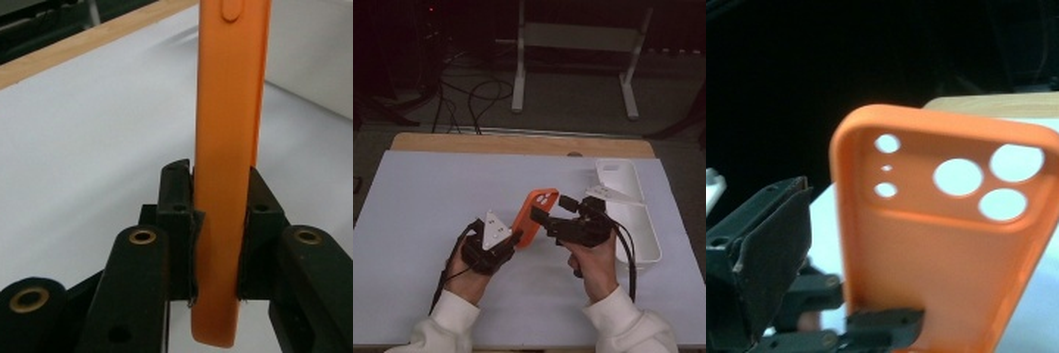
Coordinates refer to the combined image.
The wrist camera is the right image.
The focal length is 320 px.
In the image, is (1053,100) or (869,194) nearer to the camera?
(869,194)

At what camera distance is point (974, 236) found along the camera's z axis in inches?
4.62

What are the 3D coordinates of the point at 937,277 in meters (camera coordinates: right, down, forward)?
(0.024, 0.044, 0.137)

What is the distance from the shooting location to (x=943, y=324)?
0.524 ft

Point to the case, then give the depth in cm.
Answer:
[947, 243], 12.3 cm

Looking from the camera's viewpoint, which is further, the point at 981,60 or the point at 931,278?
the point at 981,60

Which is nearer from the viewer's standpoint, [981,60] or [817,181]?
[817,181]

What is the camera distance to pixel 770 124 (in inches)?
43.75

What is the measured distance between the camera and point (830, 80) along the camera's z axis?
124.2 centimetres

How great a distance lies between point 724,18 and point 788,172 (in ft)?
1.68

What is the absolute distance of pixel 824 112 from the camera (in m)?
1.24

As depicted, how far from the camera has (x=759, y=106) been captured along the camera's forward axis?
1082 mm

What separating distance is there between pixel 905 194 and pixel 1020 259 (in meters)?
0.05

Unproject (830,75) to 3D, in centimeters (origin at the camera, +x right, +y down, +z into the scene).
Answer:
(-19.6, -38.4, 124.0)

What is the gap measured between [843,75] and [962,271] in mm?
1241

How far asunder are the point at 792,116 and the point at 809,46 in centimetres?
26.4

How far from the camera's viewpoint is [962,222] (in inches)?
4.58

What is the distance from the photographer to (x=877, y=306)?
16.2 centimetres
